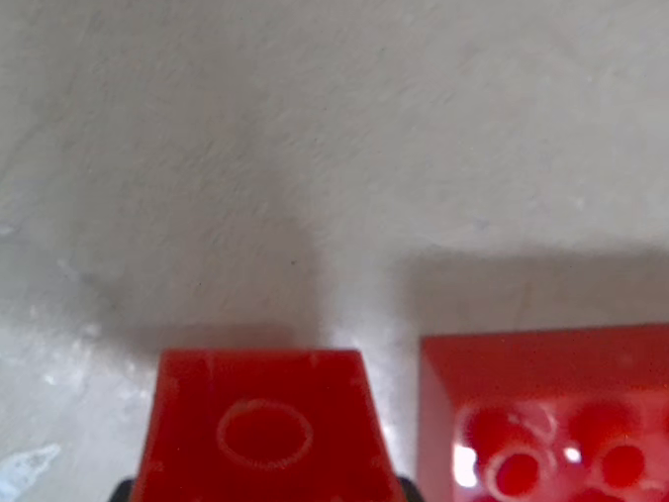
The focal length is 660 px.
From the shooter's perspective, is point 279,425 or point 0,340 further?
point 0,340

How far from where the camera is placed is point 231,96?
104 millimetres

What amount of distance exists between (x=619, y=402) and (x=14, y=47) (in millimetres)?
109

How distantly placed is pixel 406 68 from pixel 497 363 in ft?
0.161

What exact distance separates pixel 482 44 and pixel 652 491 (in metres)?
0.074

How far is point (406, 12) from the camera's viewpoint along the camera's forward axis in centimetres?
10.4

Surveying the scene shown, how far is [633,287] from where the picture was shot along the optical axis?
12.9 cm

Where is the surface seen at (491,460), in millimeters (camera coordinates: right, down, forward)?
(22, 28, 109)

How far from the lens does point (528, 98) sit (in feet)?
0.368

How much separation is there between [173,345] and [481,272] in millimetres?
55

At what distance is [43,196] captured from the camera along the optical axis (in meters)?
0.106

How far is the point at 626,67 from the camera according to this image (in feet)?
0.370

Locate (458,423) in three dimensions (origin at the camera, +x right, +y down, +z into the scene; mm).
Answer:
(18, 24, 112)

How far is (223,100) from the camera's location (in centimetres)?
10.4

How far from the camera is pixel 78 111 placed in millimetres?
101

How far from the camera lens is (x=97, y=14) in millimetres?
96

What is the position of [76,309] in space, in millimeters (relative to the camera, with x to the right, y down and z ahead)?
(-45, 9, 114)

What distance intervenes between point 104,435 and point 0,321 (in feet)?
0.089

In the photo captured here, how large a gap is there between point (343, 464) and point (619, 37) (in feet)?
0.251

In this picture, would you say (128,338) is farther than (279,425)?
Yes
